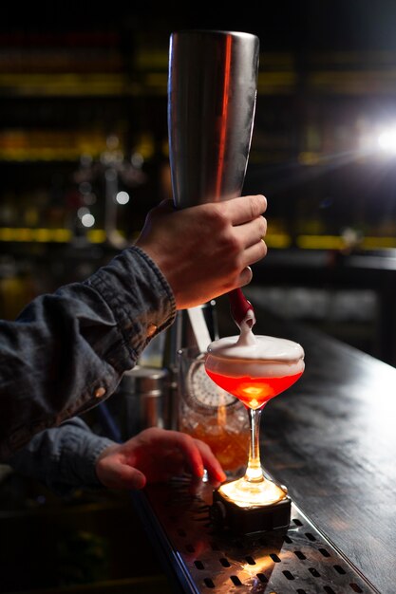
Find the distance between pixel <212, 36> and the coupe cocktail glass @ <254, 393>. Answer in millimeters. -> Straight-line distance, pixel <212, 36> to the coupe cocktail glass @ <254, 393>: 354 millimeters.
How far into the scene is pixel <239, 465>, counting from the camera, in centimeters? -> From the viewpoint of this photo, pixel <239, 465> is 133.2 centimeters away.
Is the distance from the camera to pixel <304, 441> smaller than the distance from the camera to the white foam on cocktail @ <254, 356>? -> nope
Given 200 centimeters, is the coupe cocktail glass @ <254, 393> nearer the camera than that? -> yep
